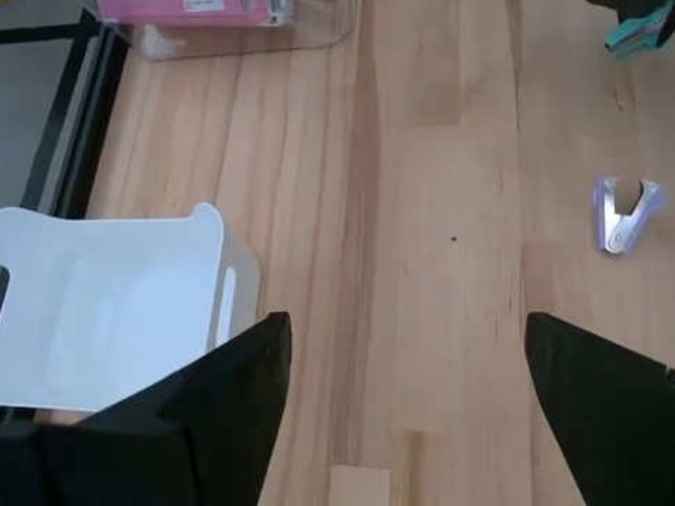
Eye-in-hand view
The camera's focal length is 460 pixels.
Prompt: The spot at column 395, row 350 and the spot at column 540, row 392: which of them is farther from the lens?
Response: The spot at column 395, row 350 sits farther back.

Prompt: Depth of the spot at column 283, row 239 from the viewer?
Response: It's 38.1 cm away.

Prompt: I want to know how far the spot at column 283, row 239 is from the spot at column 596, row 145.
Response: Just about 26.1 cm.

